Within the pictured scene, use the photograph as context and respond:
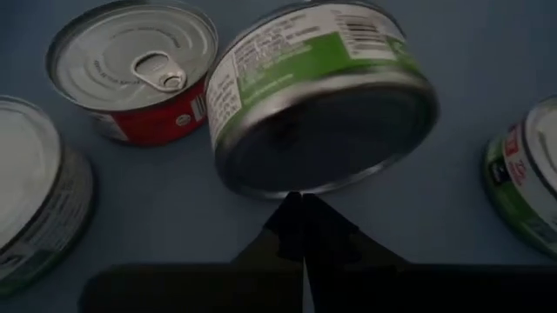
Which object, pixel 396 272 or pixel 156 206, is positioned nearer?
pixel 396 272

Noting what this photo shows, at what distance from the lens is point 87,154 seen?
0.487 feet

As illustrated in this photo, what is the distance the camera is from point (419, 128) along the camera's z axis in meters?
0.102

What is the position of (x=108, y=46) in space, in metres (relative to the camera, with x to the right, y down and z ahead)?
(-0.091, -0.059, 0.147)

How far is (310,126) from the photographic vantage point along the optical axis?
85 millimetres

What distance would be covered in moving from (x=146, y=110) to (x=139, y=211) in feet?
0.158

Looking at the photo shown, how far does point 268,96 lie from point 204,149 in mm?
87

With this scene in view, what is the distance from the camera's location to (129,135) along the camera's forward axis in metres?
0.142

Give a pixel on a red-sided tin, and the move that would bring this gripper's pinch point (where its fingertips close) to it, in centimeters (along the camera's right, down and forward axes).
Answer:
(139, 74), offset (-8.0, -6.1, 3.0)

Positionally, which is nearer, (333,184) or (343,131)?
(343,131)

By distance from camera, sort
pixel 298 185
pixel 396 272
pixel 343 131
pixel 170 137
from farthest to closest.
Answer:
pixel 170 137 > pixel 298 185 > pixel 343 131 > pixel 396 272

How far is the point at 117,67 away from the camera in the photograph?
0.141m

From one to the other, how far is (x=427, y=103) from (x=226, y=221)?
98mm

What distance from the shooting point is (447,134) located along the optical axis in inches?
6.54

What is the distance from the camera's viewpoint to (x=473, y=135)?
167 millimetres

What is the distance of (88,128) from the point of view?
0.157 m

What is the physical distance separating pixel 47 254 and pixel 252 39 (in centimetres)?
11.8

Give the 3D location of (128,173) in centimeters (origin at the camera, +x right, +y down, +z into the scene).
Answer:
(-7.8, 0.7, 14.4)
